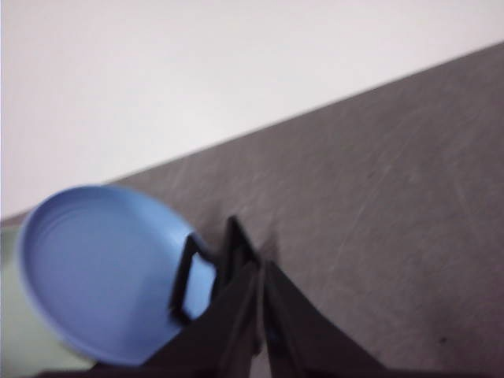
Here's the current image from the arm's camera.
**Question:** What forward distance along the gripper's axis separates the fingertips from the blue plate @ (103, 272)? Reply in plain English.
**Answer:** Roughly 18.9 cm ahead of the tips.

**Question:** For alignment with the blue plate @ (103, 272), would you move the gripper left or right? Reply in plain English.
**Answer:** Left for the blue plate @ (103, 272).

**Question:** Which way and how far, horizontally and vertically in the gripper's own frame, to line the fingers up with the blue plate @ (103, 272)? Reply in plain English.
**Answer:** You'd move 15.1 cm left and 13.0 cm down.

